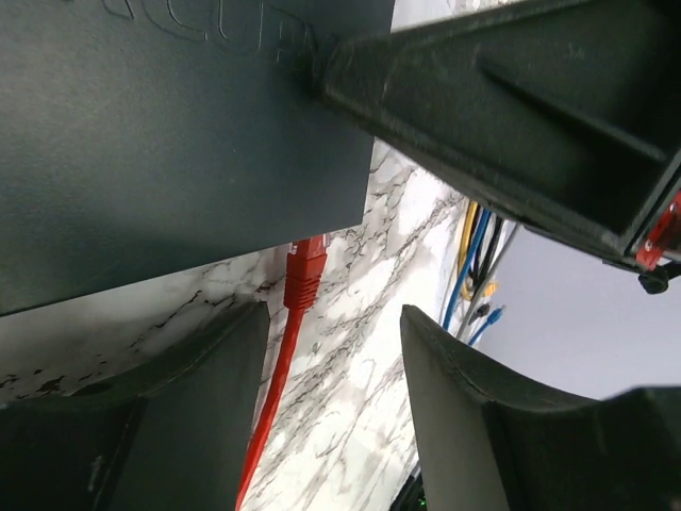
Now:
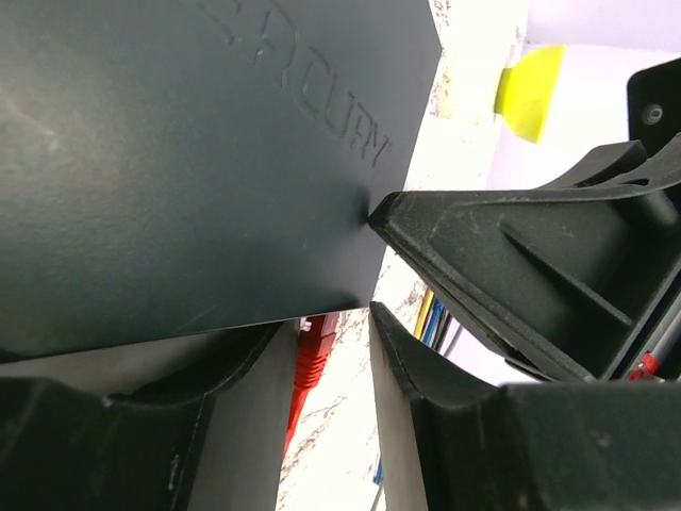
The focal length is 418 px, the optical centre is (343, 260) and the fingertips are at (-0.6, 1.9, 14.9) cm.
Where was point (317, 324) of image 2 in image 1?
[302, 247]
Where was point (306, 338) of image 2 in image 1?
[293, 261]
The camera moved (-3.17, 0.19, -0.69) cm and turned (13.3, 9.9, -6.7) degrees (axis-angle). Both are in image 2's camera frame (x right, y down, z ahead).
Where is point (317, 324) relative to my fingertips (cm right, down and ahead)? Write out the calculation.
In image 1: (302, 247)
Lens distortion: small
With the camera's turn undone = (302, 247) rotated by (-13.3, -9.9, 6.7) degrees = (221, 337)
Shift in x = 221 − 317 = -96 px
Pixels from centre = 221 − 343 = -122 px
Depth = (focal length × move right − pixels from centre × move ahead) / shift = (418 × (-3.17) − (-122) × (-0.69)) / (-96) = (-1325.06 − 84.18) / (-96) = -1409.24 / (-96) = 14.7 cm
Right of the camera = (x − centre x) × depth / focal length = (317 − 343) × 14.7 / 418 = -0.9 cm
Down from the camera = (y − centre y) × depth / focal length = (324 − 260) × 14.7 / 418 = 2.3 cm
Offset = (right, down, depth) − fingertips = (-0.9, 2.3, 14.7) − (-0.6, 1.9, 14.9) = (-0.3, 0.4, -0.2) cm
Between the fingers? yes
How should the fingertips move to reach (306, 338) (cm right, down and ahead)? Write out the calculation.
In image 1: (293, 261)
Lens distortion: small
With the camera's turn undone = (293, 261) rotated by (-13.3, -9.9, 6.7) degrees = (209, 351)
Shift in x = 209 − 306 = -97 px
Pixels from centre = 209 − 343 = -134 px
Depth = (focal length × move right − pixels from centre × move ahead) / shift = (418 × (-3.17) − (-134) × (-0.69)) / (-97) = (-1325.06 − 92.46) / (-97) = -1417.52 / (-97) = 14.6 cm
Right of the camera = (x − centre x) × depth / focal length = (306 − 343) × 14.6 / 418 = -1.3 cm
Down from the camera = (y − centre y) × depth / focal length = (338 − 260) × 14.6 / 418 = 2.7 cm
Offset = (right, down, depth) − fingertips = (-1.3, 2.7, 14.6) − (-0.6, 1.9, 14.9) = (-0.7, 0.8, -0.3) cm
Between the fingers? yes
